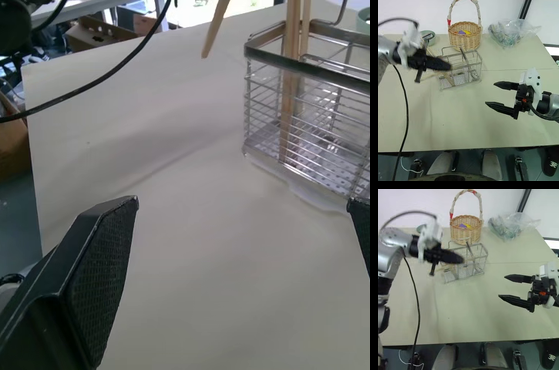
Which is nearer to the camera, would you say: the point at 296,127 or the point at 257,137? Answer: The point at 296,127.
Where along the depth axis is the point at 347,83, counting from the camera? Answer: About 21.3cm.
For the log: distance between the point at 106,258 and the point at 19,18? Answer: About 30.2cm.
How far away does the point at 106,258 sit from the point where this was shot? Answer: About 7.4cm.
Depth of the point at 264,150 from the viewer? Answer: About 35.2cm.
Which is closer: the point at 19,18, the point at 53,179? Answer: The point at 19,18.
How far does the point at 53,179 sit from the point at 257,137? Answer: About 25.7cm.
